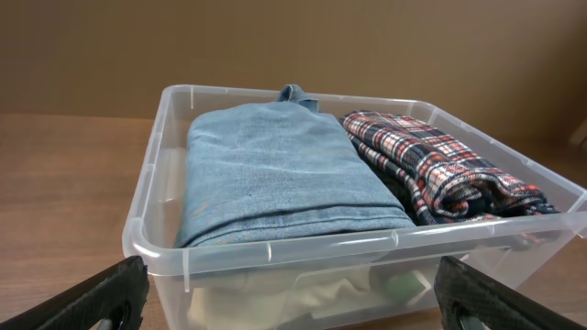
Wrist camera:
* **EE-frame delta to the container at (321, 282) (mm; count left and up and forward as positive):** (-20, -98, 85)
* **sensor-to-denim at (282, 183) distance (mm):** 236
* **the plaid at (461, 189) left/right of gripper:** right
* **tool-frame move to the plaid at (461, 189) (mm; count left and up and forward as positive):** (-140, -54, 142)
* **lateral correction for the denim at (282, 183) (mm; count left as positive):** 9
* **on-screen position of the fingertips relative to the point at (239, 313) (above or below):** above
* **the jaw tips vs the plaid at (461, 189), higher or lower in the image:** lower
